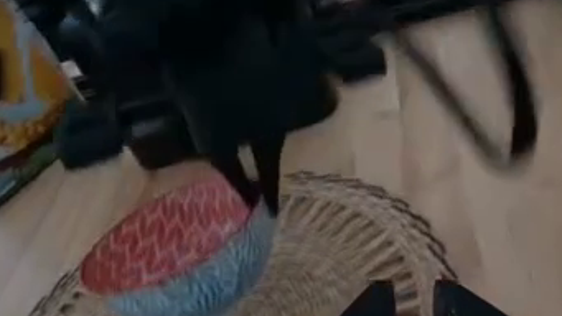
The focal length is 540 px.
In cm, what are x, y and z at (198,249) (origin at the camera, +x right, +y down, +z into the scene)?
(-5.0, 5.7, 34.0)

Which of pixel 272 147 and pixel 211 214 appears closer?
pixel 272 147

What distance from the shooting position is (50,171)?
2.258ft

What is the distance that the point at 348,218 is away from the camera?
1.412 ft

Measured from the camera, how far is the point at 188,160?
59.5cm

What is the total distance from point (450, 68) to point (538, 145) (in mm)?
161

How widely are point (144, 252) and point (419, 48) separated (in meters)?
0.391

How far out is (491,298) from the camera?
12.84 inches

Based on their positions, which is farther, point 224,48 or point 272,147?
point 272,147

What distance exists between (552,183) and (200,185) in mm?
261

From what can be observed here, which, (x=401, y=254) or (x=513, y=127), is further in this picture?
(x=513, y=127)

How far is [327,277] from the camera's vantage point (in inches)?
15.37

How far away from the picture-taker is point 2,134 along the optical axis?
66.5 centimetres

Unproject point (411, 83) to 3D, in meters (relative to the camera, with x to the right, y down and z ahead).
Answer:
(0.137, -0.078, 0.556)

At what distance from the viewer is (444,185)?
1.387 ft

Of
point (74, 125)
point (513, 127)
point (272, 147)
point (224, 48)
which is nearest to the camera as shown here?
point (224, 48)

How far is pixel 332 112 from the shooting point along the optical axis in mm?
567

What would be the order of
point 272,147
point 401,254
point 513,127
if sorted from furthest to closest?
1. point 513,127
2. point 401,254
3. point 272,147

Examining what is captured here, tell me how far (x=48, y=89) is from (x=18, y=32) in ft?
0.223

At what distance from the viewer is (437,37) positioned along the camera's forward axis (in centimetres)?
60.6

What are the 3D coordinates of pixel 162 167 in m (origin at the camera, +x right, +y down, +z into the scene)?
(-0.124, 0.012, 0.605)

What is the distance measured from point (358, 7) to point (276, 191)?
392 millimetres

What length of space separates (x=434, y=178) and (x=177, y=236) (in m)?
0.211
